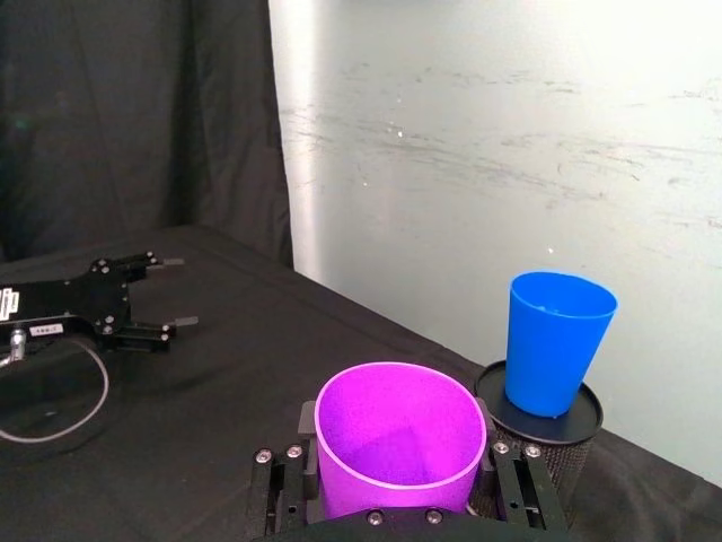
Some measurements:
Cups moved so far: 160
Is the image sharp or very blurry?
Fairly sharp.

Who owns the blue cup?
Can't tell from the photo.

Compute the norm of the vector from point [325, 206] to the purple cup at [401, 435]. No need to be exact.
906 mm

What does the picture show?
A gripper holds a purple cup over a black cloth, with a blue cup standing on a black mesh container by a pale wall and another robot gripper at the left.

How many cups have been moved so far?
160 cups have been moved so far.

